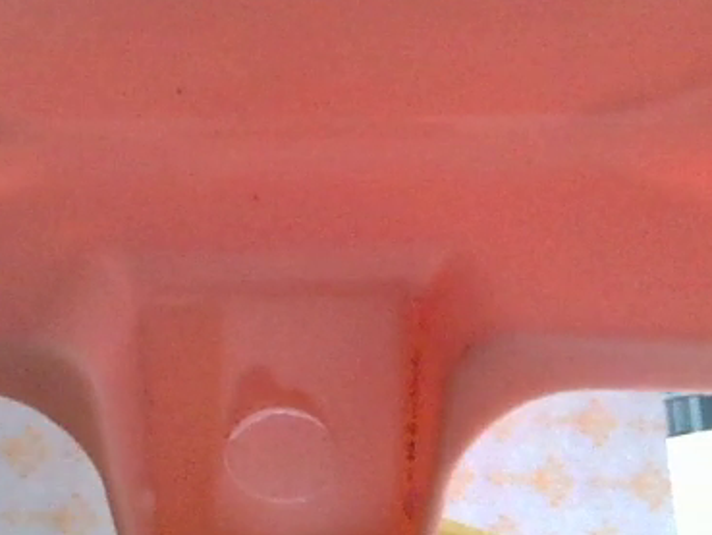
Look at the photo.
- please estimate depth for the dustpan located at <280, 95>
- Approximately 7.2 cm
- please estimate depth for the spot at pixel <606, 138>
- Approximately 7.4 cm
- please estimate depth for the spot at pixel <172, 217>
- Approximately 6.4 cm
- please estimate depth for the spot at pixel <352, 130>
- Approximately 7.2 cm
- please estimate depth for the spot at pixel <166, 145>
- Approximately 7.1 cm
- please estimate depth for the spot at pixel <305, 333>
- Approximately 6.0 cm
